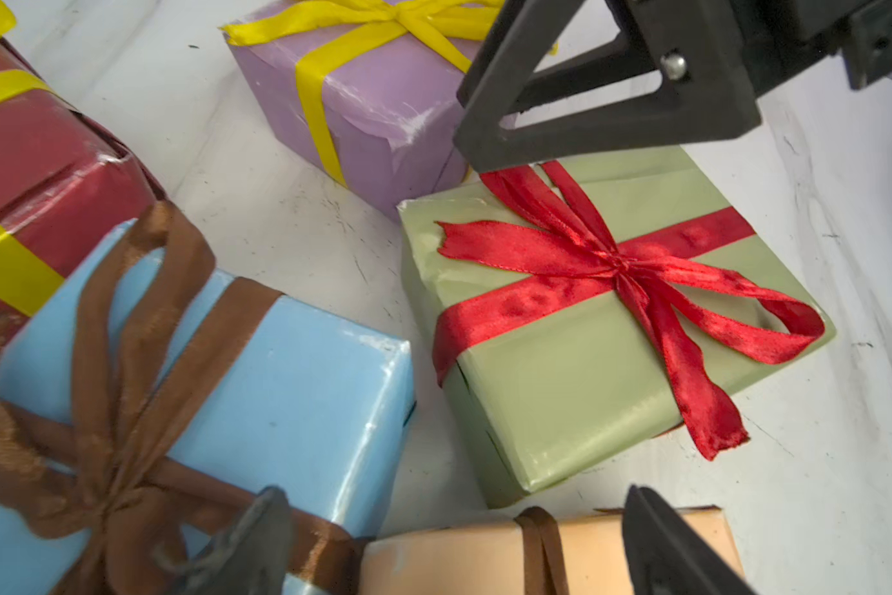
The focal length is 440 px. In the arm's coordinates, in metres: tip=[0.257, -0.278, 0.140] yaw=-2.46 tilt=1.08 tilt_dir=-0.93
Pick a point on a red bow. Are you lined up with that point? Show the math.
Red bow: pixel (612, 265)
Where the gripper would land if lowered vertically: (449, 538)
Error right in the picture ~ 0.071 m
Error up in the picture ~ 0.098 m
Picture right, in the arm's axes = (cos(yaw), sin(yaw)) = (cos(-2.46), sin(-2.46)) = (-0.777, -0.630)
Picture up, in the arm's axes = (-sin(yaw), cos(yaw)) = (0.630, -0.777)
Move = error right * picture right + error up * picture up = 0.071 * (-0.777, -0.630) + 0.098 * (0.630, -0.777) = (0.007, -0.121) m
Goal = tip + move = (0.257, -0.278) + (0.007, -0.121) = (0.264, -0.399) m
Length of the move = sqrt(0.007**2 + (-0.121)**2) = 0.121 m
Lined up (within 0.02 m)? 0.121 >= 0.02, so no
